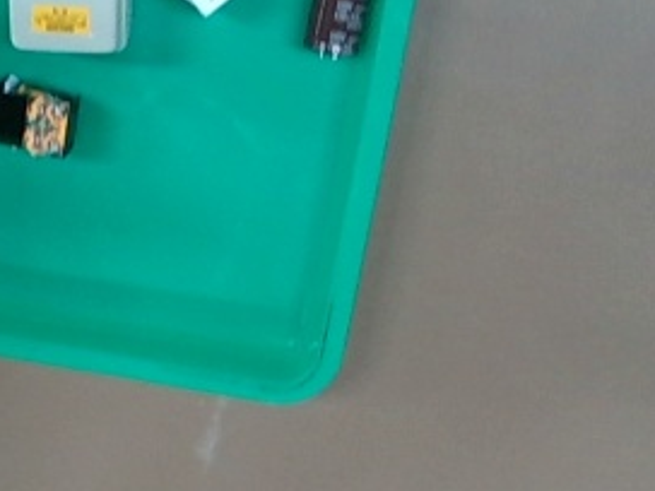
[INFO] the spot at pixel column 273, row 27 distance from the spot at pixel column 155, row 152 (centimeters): 9.8
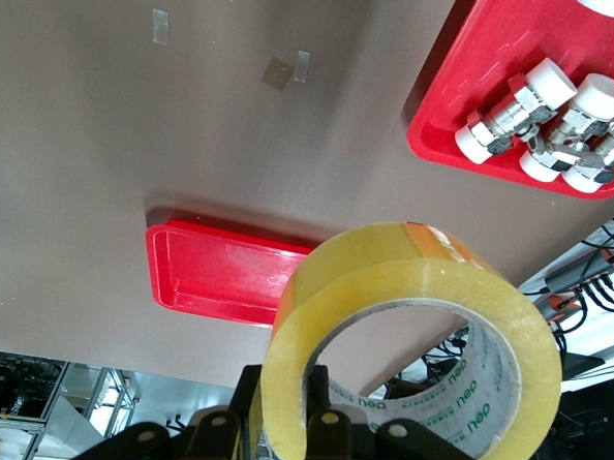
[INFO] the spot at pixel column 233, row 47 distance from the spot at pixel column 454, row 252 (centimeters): 31.9
